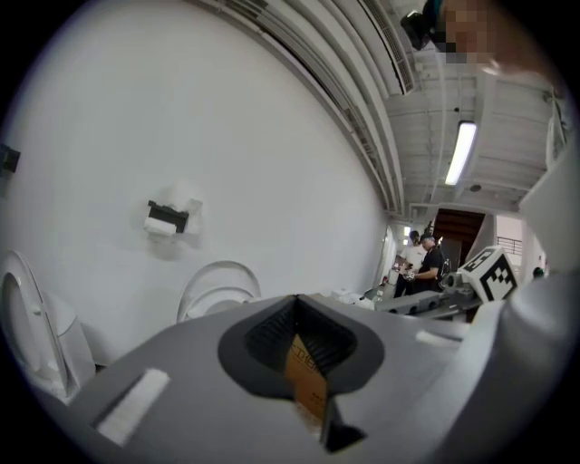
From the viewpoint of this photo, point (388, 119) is 94.8cm away.
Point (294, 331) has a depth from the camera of 9.9cm.
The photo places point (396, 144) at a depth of 151.8cm.
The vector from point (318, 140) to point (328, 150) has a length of 16.2cm.
